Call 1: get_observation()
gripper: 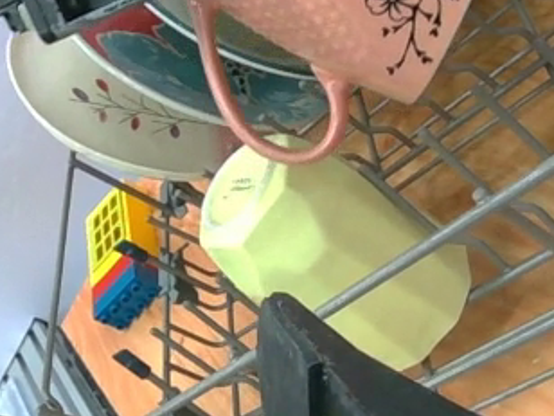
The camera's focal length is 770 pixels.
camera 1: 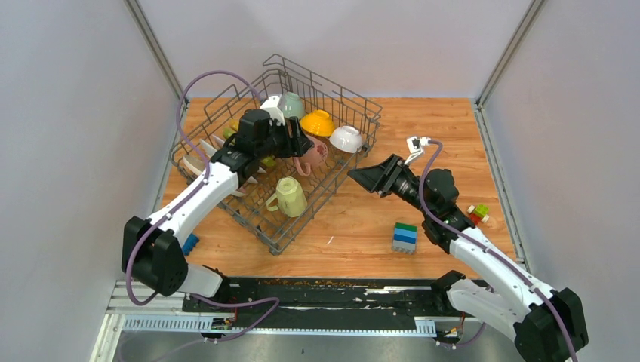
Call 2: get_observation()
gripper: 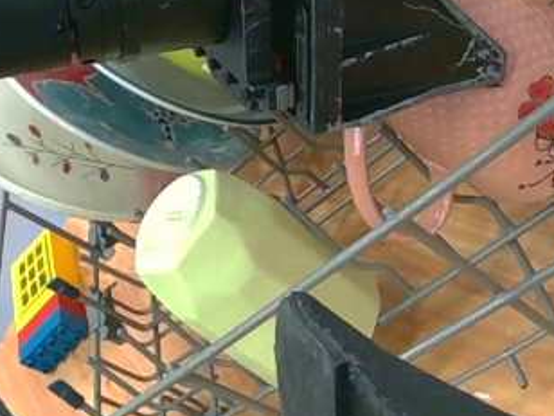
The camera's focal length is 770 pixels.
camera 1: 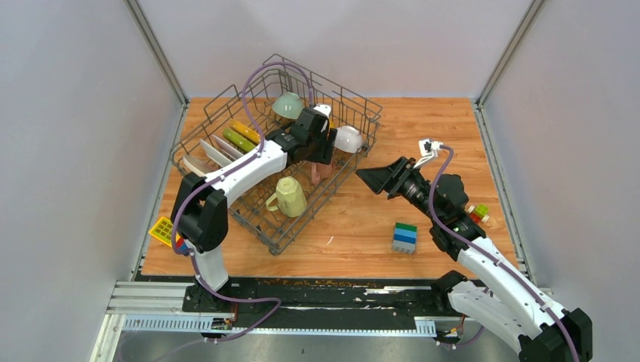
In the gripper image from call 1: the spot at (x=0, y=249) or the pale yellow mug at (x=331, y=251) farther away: The spot at (x=0, y=249)
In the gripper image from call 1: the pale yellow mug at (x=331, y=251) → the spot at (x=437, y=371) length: 11 centimetres
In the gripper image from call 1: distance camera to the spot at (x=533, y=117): 45 centimetres
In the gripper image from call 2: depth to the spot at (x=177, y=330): 52 centimetres
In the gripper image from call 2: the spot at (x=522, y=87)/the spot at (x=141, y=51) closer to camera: The spot at (x=141, y=51)
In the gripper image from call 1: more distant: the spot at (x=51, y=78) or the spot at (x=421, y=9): The spot at (x=51, y=78)
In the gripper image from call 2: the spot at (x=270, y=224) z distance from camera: 37 centimetres
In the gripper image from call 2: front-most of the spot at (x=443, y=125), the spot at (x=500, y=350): The spot at (x=443, y=125)
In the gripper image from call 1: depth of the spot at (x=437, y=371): 40 centimetres
